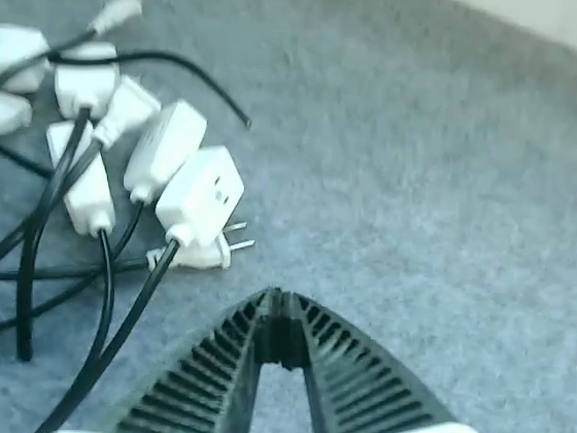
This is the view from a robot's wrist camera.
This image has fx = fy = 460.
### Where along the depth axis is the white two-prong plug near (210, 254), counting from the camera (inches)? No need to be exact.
9 in.

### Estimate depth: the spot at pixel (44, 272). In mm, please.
205 mm.

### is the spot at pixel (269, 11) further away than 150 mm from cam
Yes.

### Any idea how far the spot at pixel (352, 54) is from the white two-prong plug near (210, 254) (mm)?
189 mm.

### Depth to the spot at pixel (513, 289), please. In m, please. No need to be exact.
0.28 m.

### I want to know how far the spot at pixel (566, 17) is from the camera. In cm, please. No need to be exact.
43 cm.

